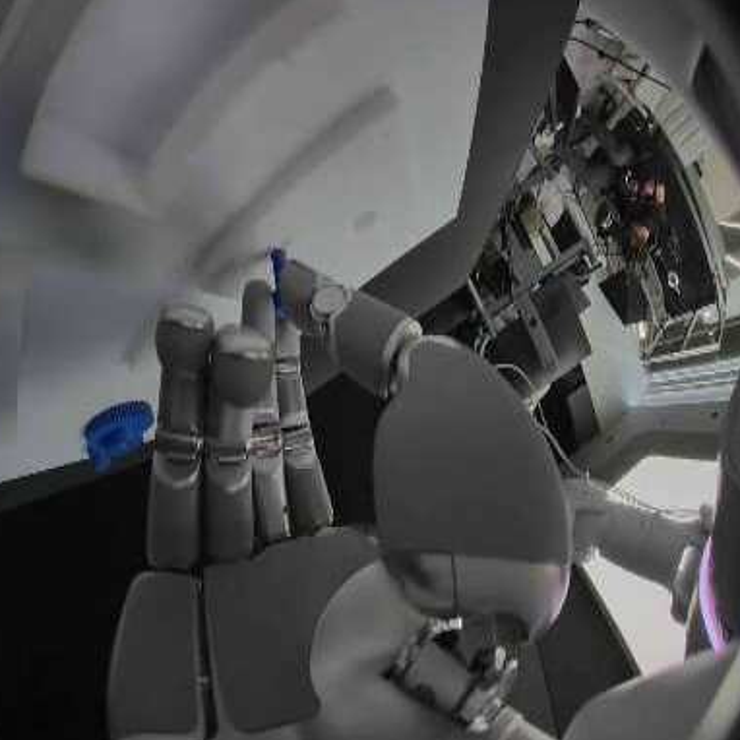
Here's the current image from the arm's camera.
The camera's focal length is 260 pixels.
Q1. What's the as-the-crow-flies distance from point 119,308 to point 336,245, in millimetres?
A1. Close to 124 mm.

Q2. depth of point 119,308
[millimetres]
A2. 80 mm.

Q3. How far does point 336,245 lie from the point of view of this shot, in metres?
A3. It's roughly 0.154 m from the lens.

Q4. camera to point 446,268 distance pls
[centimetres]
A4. Roughly 38.0 cm.

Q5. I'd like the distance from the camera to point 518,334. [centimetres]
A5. The depth is 116.2 cm.

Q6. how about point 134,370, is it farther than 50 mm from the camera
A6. Yes

